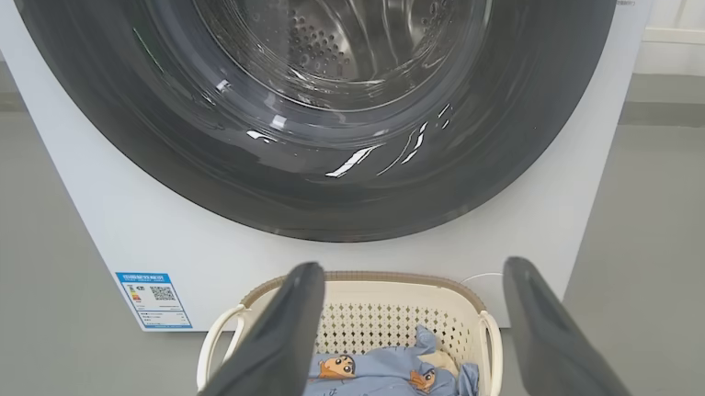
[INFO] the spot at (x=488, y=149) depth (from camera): 41.3 centimetres
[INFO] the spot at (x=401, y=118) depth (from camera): 45.8 centimetres
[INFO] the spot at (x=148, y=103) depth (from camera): 43.5 centimetres
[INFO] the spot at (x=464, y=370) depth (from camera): 49.1 centimetres
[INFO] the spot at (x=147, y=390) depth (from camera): 61.1 centimetres
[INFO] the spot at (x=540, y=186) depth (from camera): 47.6 centimetres
